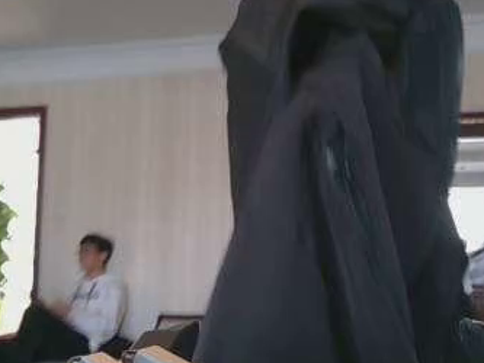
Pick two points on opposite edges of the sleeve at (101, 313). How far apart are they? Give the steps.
Actual size: about 34.3 cm
Opposite edges: (81, 331), (123, 296)
Size in pixels = sqrt((123 - 81)^2 + (331 - 296)^2) = 55 px
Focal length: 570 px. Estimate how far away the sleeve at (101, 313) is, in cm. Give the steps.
Distance from the camera = focal length * actual size / size in pixels = 570 * 34.3 / 55 = 355.5 cm
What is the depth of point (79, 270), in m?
3.977
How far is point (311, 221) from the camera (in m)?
0.279
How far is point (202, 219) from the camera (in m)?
3.831
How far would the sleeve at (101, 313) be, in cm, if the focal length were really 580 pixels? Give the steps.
Distance from the camera = focal length * actual size / size in pixels = 580 * 34.3 / 55 = 361.7 cm
